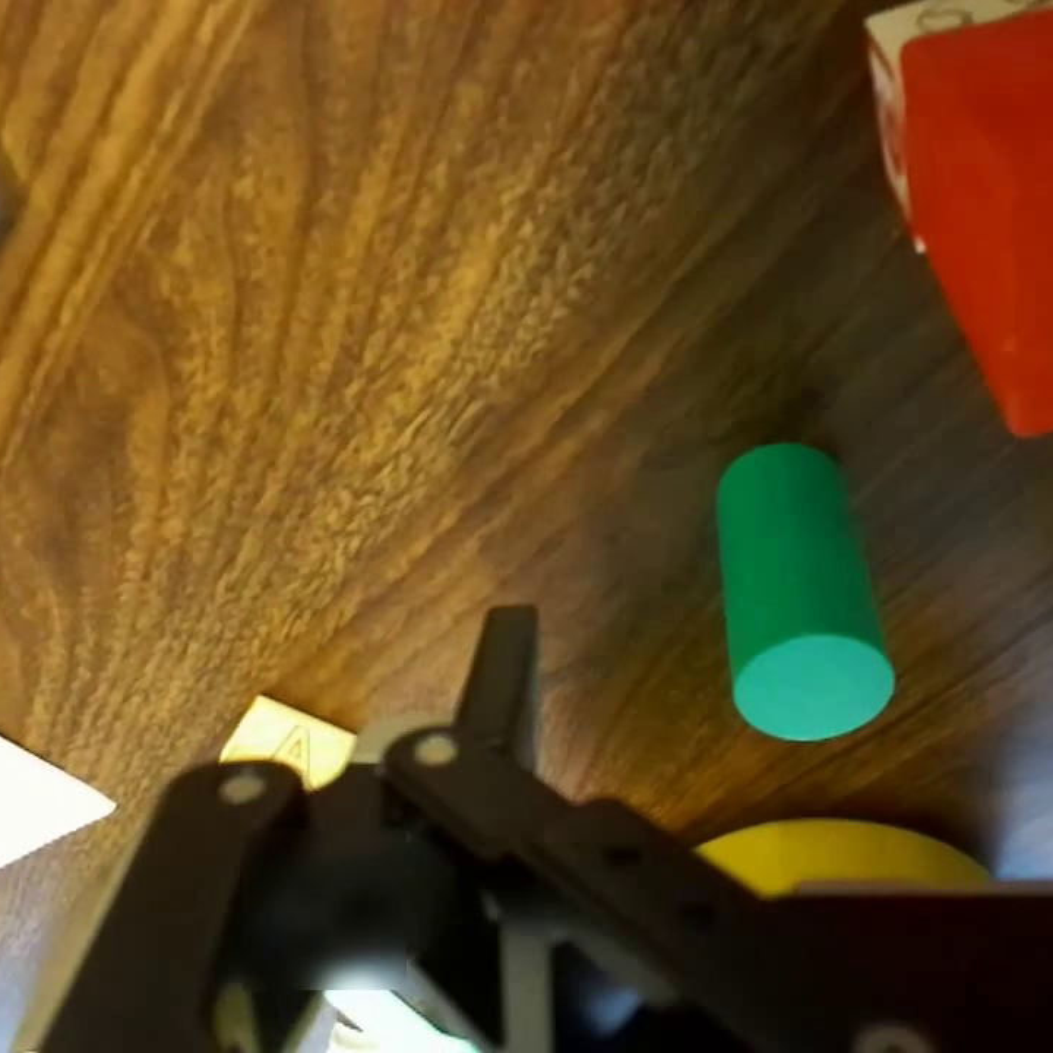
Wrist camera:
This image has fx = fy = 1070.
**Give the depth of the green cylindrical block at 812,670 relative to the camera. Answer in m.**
About 0.185 metres.

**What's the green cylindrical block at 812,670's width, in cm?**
2.8 centimetres

